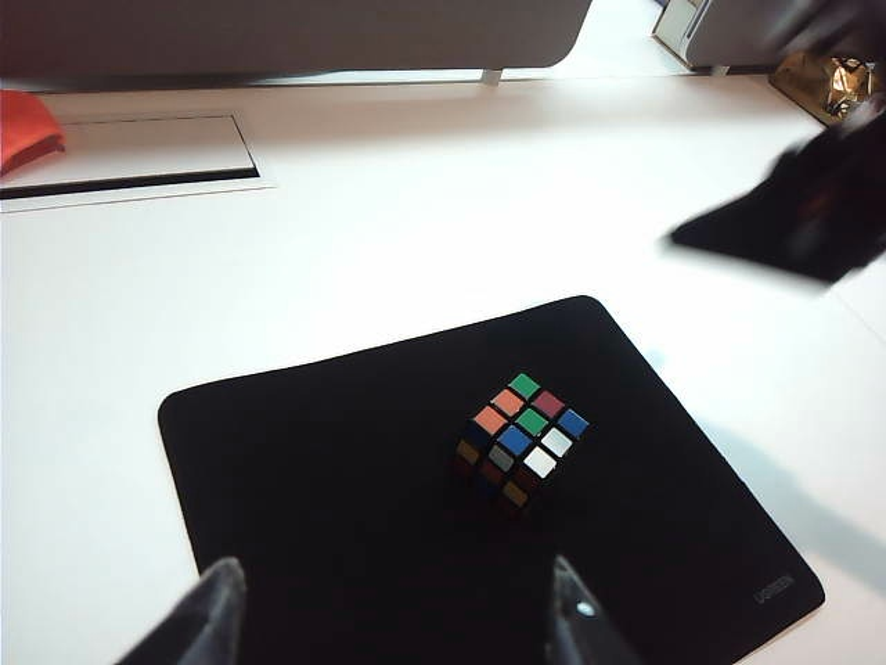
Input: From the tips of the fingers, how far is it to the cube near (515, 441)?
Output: About 284 millimetres
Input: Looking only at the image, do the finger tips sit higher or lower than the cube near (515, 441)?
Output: Lower
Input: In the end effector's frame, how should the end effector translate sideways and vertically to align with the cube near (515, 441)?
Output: Right: 43 millimetres / down: 157 millimetres
